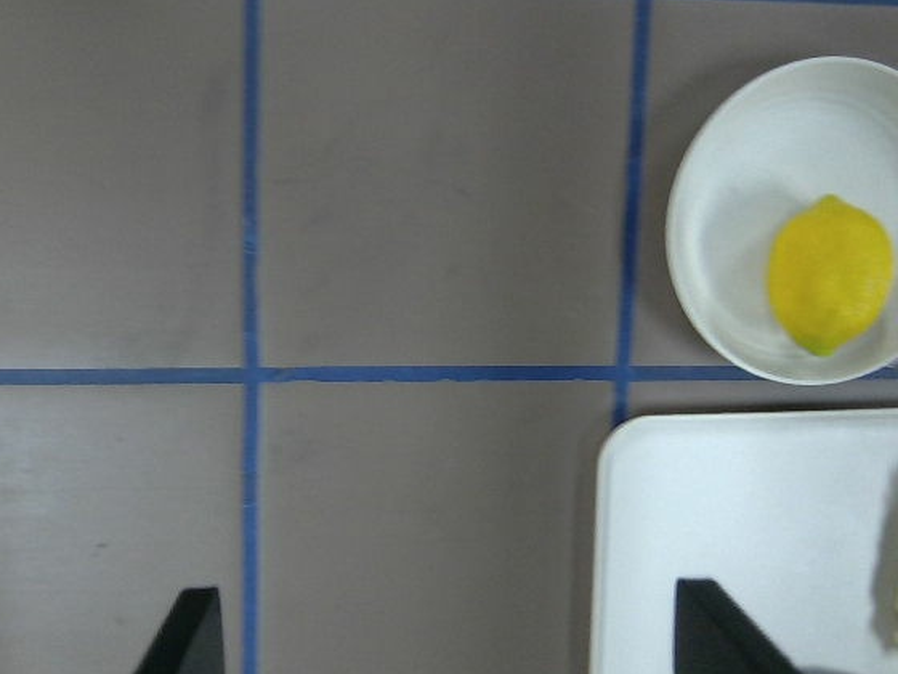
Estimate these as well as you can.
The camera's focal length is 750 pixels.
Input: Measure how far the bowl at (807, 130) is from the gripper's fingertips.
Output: 43.6 cm
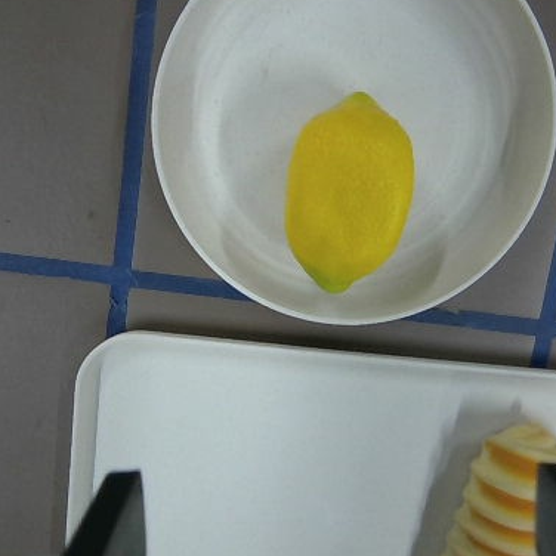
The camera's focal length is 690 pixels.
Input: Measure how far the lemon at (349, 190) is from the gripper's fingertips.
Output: 16.6 cm
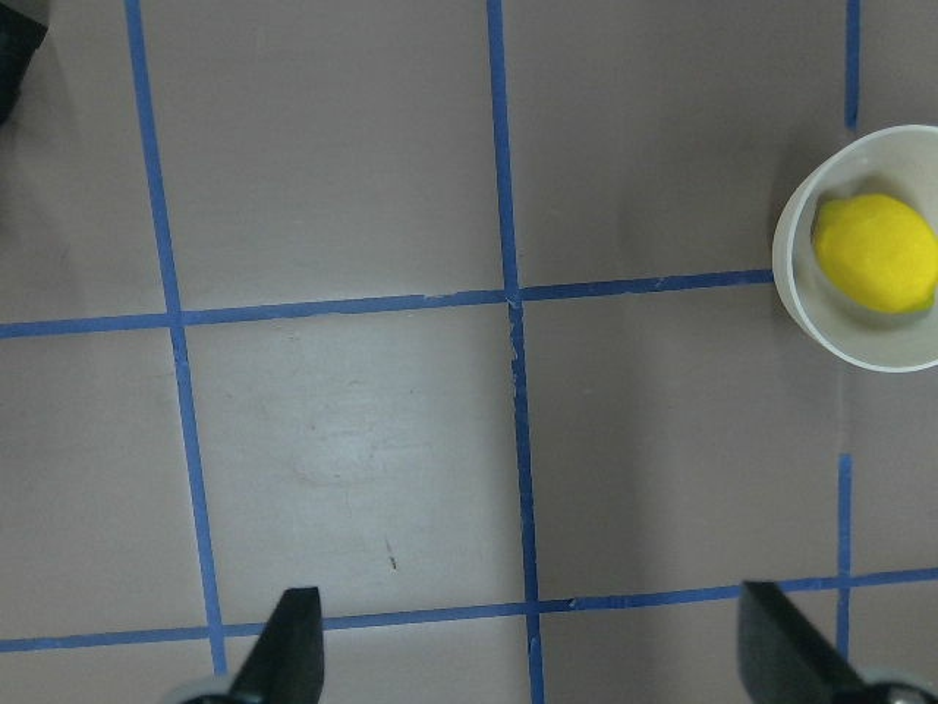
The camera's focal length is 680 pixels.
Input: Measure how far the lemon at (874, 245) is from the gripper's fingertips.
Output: 38.1 cm
